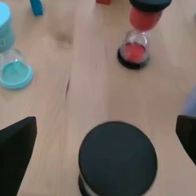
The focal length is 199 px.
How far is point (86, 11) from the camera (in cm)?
33.9
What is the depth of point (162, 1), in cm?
19.4
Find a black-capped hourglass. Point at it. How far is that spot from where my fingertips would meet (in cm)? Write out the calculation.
Where the fingertips would meet: at (109, 125), depth: about 10.9 cm
Black-capped hourglass: at (118, 159), depth: about 11.4 cm
Forward = object depth - fingertip depth = 11.4 - 10.9 = 0.5 cm
Right of the fingertips: about 0.6 cm
Down from the fingertips: about 2.1 cm
Total distance = sqrt(forward^2 + right^2 + down^2) = sqrt(0.5^2 + 0.6^2 + 2.1^2) = 2.2 cm
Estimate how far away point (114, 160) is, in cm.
11.4
